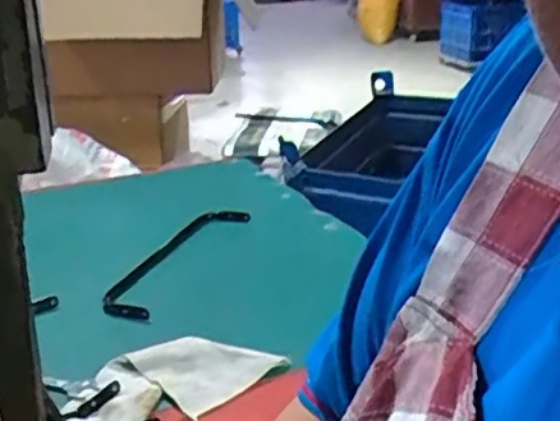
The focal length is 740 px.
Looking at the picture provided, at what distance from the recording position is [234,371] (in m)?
0.868

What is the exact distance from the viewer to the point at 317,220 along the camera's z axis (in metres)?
1.339

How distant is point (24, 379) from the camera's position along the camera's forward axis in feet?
0.873

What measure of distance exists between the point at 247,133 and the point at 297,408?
2525 millimetres

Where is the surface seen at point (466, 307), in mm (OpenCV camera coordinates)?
(64, 33, 258)

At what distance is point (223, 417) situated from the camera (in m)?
0.798

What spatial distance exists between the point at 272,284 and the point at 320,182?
0.820 metres

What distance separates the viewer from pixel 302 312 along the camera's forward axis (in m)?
1.284

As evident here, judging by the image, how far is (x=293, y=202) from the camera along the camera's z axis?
140.7cm

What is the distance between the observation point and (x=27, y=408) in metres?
0.266

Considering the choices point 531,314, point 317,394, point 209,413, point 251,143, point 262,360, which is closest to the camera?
point 531,314

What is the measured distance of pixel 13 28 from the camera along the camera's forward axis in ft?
0.738

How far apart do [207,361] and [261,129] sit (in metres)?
2.147

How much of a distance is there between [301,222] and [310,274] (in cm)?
10.3

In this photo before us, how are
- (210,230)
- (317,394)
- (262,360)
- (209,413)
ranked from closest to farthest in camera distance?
(317,394) < (209,413) < (262,360) < (210,230)

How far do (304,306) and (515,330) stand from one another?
105.5 cm

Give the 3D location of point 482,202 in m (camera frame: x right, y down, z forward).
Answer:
(0.072, -0.003, 0.269)

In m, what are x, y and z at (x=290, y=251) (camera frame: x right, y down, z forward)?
(0.019, 0.072, 1.306)

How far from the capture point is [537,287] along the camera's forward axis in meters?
0.241

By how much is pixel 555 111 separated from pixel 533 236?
0.045m

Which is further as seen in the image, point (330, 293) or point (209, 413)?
point (330, 293)

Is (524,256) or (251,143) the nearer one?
(524,256)
